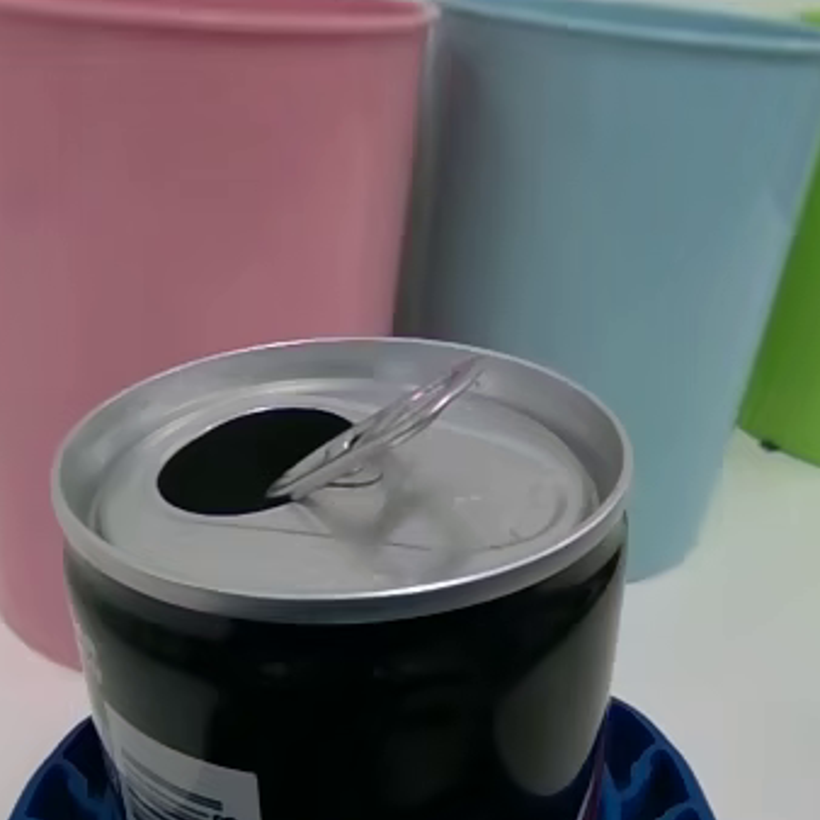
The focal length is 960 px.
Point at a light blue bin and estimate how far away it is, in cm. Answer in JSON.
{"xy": [641, 209], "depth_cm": 33.2}
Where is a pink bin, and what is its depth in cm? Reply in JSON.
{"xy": [100, 183], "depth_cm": 25.4}
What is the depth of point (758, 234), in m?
0.35
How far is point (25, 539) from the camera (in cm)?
32.2
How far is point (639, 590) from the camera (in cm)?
40.6
